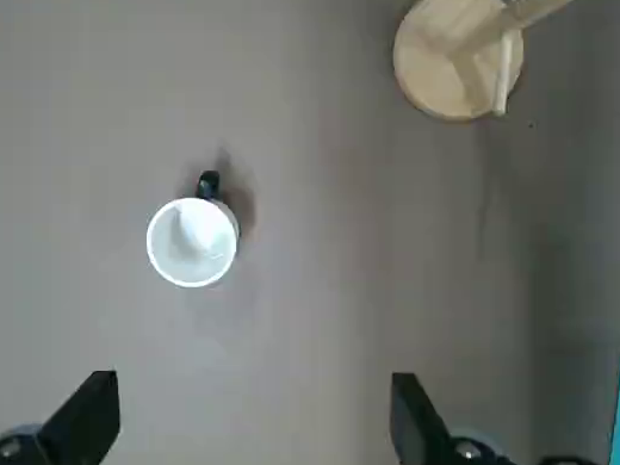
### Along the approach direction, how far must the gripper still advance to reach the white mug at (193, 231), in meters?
0.419 m

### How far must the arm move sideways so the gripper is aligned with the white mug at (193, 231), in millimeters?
108 mm to the left

